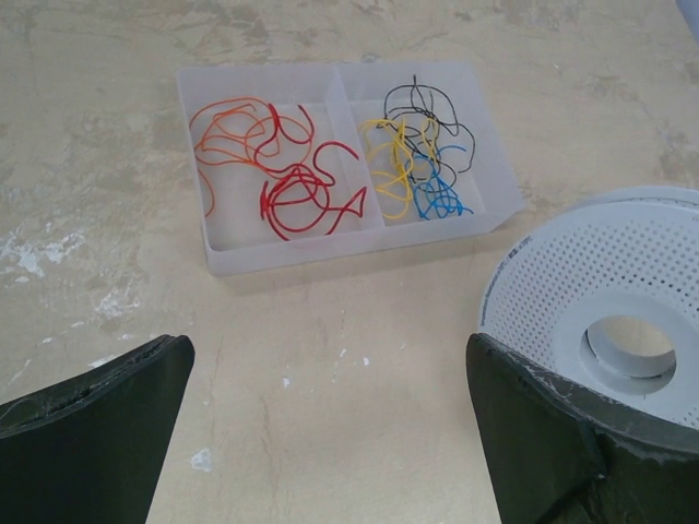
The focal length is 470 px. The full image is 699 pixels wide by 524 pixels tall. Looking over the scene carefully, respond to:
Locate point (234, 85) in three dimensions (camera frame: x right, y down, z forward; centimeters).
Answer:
(-10.5, -16.0, 42.6)

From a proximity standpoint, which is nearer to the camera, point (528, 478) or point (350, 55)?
point (528, 478)

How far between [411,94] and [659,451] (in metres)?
0.446

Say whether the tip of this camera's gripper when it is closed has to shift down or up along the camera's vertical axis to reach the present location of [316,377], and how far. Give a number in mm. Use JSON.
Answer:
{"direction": "down", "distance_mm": 70}

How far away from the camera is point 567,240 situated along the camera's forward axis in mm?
293

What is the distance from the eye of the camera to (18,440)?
72 millimetres

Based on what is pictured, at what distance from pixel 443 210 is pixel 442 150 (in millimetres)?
71

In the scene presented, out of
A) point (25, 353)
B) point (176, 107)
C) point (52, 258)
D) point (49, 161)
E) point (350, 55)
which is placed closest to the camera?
point (25, 353)

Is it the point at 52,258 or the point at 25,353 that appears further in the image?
the point at 52,258

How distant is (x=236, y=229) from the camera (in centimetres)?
41.4

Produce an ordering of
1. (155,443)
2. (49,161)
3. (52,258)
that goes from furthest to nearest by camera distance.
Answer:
(49,161), (52,258), (155,443)

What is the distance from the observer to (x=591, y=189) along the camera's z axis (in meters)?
0.547

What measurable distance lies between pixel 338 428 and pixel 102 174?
0.295 metres

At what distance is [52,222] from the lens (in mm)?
380

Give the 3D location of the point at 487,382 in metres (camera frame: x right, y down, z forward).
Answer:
(0.037, 0.033, 0.126)

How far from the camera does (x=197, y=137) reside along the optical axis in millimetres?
430

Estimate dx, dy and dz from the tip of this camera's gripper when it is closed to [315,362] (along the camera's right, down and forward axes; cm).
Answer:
(-2.2, 5.9, 24.8)

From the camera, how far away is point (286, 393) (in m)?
0.381

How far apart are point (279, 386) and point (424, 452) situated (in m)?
0.135

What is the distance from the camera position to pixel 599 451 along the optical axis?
7.1 cm

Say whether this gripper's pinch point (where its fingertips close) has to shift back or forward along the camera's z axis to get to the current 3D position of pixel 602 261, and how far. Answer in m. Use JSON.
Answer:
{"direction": "forward", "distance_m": 0.136}

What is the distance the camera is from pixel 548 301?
312mm

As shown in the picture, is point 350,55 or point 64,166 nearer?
point 64,166

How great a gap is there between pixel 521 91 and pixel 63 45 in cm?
49.7

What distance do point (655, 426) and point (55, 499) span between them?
0.344 ft

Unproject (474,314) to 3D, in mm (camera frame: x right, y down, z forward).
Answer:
(120, 51, 451)

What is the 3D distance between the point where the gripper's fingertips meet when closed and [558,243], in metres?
0.208
